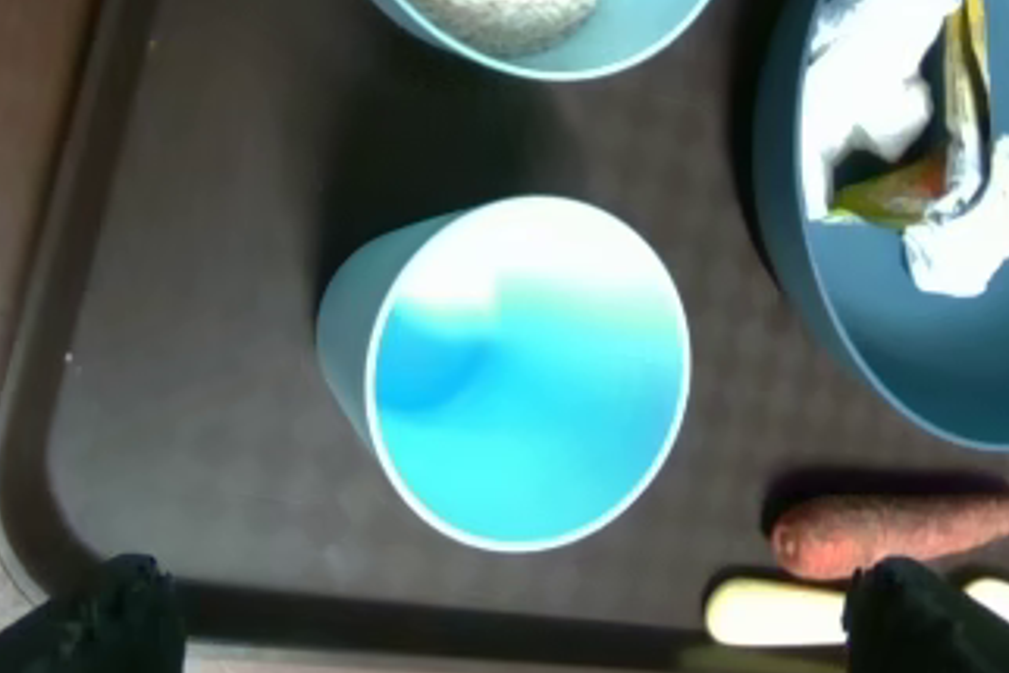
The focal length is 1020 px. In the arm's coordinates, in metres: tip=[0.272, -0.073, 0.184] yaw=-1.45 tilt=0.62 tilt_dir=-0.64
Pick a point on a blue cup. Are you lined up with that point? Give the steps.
Blue cup: pixel (506, 330)
Spot straight below the gripper: (183, 363)
Gap right in the image ~ 0.087 m
Gap up in the image ~ 0.007 m
Image right, in the arm's axes = (cos(yaw), sin(yaw)) = (cos(-1.45), sin(-1.45)) = (0.121, -0.993)
Image up, in the arm's axes = (-sin(yaw), cos(yaw)) = (0.993, 0.121)
Move = gap right * image right + gap up * image up = 0.087 * (0.121, -0.993) + 0.007 * (0.993, 0.121) = (0.017, -0.086) m
Goal = tip + move = (0.272, -0.073) + (0.017, -0.086) = (0.289, -0.159) m
Distance to move = sqrt(0.017**2 + (-0.086)**2) = 0.088 m
Lined up (within 0.02 m)? 0.088 >= 0.02, so no
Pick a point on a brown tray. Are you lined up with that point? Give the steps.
Brown tray: pixel (283, 129)
Spot straight below the gripper: (183, 363)
Gap right in the image ~ 0.026 m
Gap up in the image ~ 0.062 m
Image right, in the arm's axes = (cos(yaw), sin(yaw)) = (cos(-1.45), sin(-1.45)) = (0.121, -0.993)
Image up, in the arm's axes = (-sin(yaw), cos(yaw)) = (0.993, 0.121)
Move = gap right * image right + gap up * image up = 0.026 * (0.121, -0.993) + 0.062 * (0.993, 0.121) = (0.065, -0.018) m
Goal = tip + move = (0.272, -0.073) + (0.065, -0.018) = (0.337, -0.091) m
Distance to move = sqrt(0.065**2 + (-0.018)**2) = 0.067 m
Lined up (within 0.02 m)? 0.067 >= 0.02, so no
